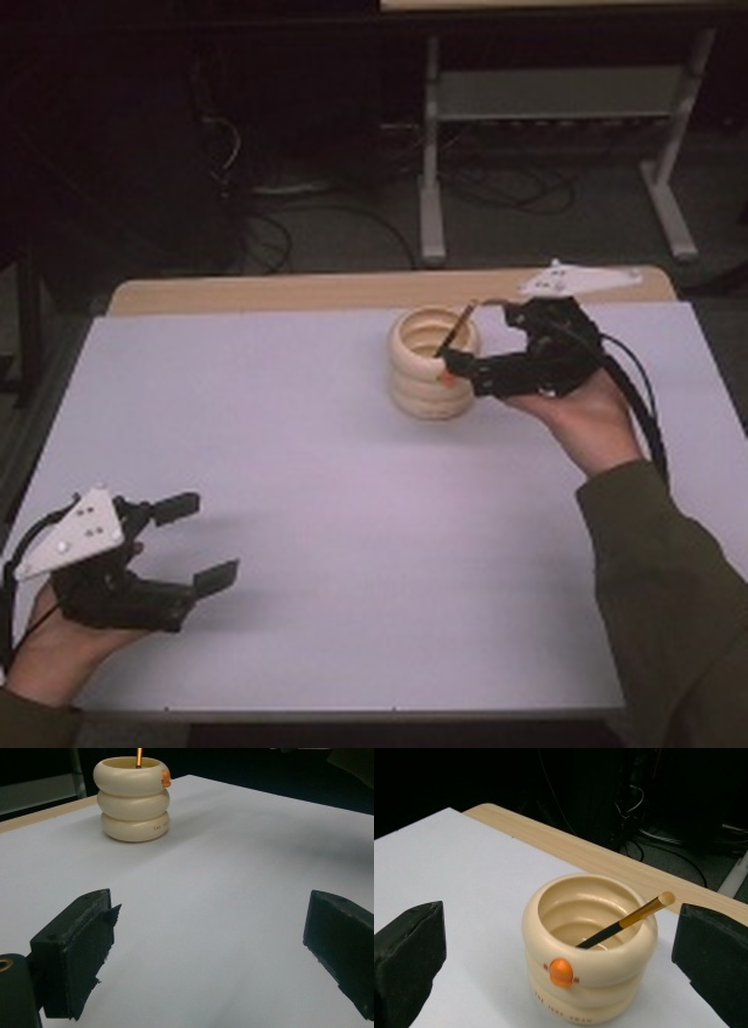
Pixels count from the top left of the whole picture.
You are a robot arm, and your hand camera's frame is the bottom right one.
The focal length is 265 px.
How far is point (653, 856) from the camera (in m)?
1.61
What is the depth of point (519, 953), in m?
0.29
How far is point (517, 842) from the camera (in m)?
0.46
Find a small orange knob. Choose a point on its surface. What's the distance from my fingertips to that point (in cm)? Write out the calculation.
Where the fingertips would meet: at (553, 908), depth ≈ 11.2 cm
Small orange knob: at (562, 971), depth ≈ 17.2 cm
Forward = object depth - fingertip depth = 17.2 - 11.2 = 6.0 cm
Right of the fingertips ≈ 1.1 cm
Down from the fingertips ≈ 4.5 cm
Total distance = √(forward² + right² + down²) = √(6.0² + 1.1² + 4.5²) = 7.6 cm
